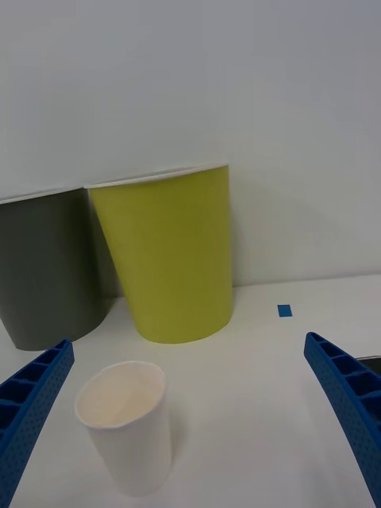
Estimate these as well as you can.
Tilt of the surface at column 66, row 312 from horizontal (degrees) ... 85
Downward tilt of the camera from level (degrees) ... 17
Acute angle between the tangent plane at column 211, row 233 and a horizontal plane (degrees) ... 84
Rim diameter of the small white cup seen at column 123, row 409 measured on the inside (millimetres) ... 63
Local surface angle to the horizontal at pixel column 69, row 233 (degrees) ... 81
